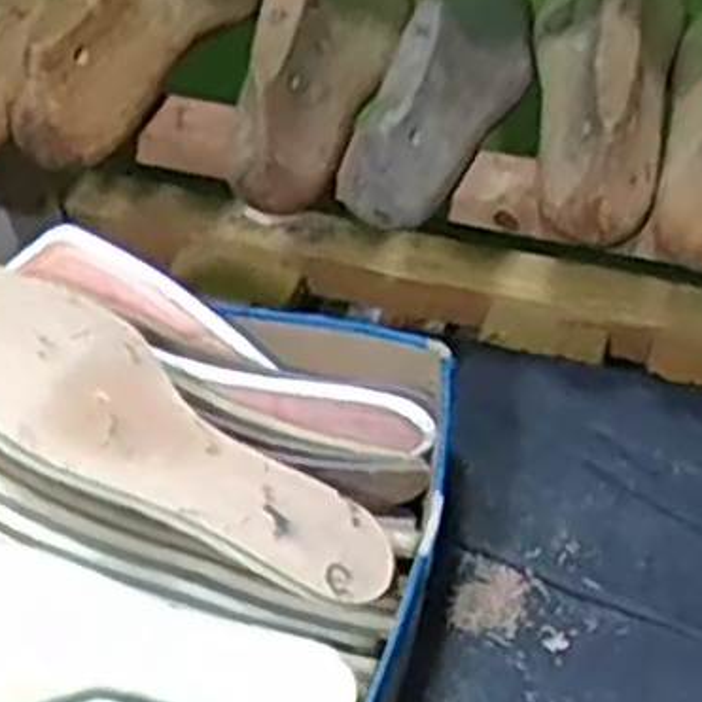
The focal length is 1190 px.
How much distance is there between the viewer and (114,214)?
93.8 cm

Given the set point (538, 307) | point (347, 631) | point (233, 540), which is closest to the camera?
point (233, 540)

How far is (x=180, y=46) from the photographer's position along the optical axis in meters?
0.668

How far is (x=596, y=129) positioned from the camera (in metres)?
0.556

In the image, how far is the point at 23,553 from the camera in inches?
21.83

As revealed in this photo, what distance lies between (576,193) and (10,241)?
0.475 metres

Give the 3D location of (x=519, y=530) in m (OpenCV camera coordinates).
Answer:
(0.105, 0.112, 0.731)

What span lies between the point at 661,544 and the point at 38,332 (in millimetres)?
400

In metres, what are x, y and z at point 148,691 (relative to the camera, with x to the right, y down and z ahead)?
(-0.093, 0.157, 0.544)

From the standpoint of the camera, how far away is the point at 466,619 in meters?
0.692

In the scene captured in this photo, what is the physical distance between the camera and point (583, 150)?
0.562 meters

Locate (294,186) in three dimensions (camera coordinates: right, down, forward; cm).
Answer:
(-2.8, -8.2, 59.8)

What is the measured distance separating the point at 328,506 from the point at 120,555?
0.389 feet

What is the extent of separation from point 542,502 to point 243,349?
240mm

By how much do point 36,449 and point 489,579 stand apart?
1.020ft

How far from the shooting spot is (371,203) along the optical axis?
1.931ft

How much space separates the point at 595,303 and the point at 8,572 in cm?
45.9

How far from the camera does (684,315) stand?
81.7 centimetres

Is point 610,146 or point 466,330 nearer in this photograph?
point 610,146

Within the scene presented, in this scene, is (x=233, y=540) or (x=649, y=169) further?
(x=649, y=169)

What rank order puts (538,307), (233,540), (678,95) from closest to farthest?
1. (233,540)
2. (678,95)
3. (538,307)

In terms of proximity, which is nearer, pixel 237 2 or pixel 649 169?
pixel 649 169

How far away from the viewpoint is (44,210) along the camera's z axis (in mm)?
960
